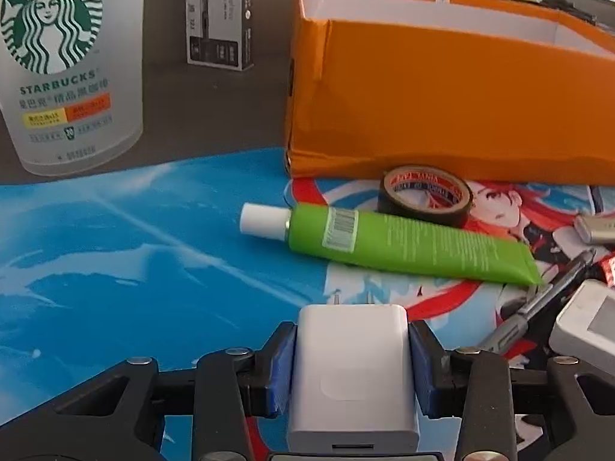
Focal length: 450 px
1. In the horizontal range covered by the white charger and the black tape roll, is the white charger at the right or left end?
left
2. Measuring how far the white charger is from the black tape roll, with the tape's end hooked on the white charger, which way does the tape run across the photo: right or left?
right
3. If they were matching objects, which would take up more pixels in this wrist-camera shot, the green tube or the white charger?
the white charger
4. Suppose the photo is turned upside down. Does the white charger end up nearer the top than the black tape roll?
yes
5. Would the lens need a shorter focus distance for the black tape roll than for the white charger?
no
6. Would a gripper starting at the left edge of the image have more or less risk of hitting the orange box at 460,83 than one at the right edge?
less
